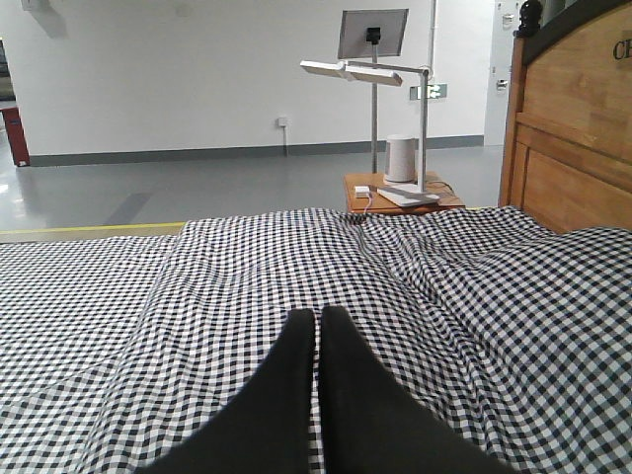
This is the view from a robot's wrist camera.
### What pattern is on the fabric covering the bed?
Small black and white checks

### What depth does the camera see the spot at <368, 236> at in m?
That's 1.343 meters.

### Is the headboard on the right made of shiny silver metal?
No, it's brown wood

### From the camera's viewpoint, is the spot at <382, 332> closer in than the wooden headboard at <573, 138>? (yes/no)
Yes

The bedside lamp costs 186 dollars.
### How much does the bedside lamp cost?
The bedside lamp costs 186 dollars.

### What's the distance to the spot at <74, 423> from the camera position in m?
It's 0.774 meters away.

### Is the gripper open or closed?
Nearly closed

